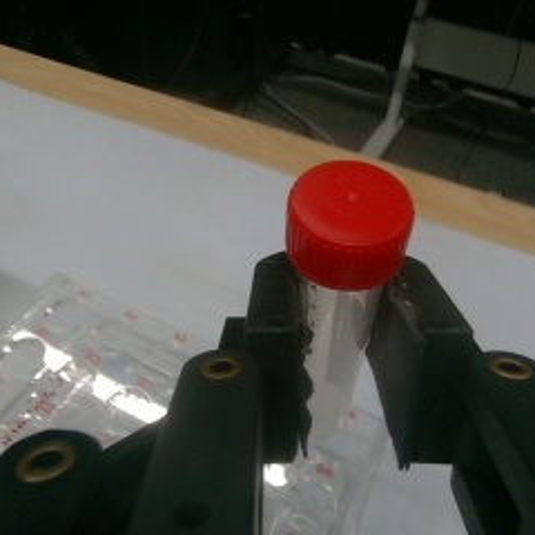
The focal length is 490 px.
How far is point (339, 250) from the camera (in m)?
0.064
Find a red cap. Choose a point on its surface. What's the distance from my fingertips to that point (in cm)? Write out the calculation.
Where the fingertips would meet: pixel (327, 295), depth ≈ 11.2 cm
Red cap: pixel (351, 210), depth ≈ 6.7 cm
Forward = object depth − fingertip depth = 6.7 − 11.2 = -4.5 cm
Right of the fingertips ≈ 0.0 cm
Down from the fingertips ≈ -1.4 cm
Total distance = √(forward² + right² + down²) = √((-4.5)² + 0.0² + (-1.4)²) = 4.7 cm
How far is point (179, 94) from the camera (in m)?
1.596
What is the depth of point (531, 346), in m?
0.301
